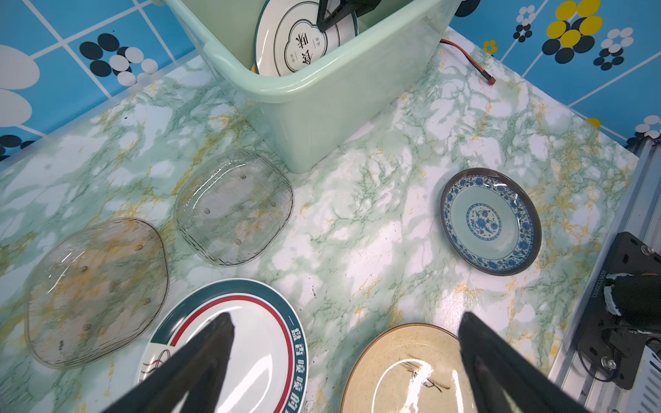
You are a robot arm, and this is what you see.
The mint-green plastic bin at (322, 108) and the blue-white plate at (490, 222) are 298 mm apart.
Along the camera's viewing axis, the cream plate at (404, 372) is 276 mm out.
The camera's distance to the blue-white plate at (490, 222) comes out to 354 mm.
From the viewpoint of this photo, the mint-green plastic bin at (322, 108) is 244 mm away.
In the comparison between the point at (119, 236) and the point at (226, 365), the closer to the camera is the point at (226, 365).
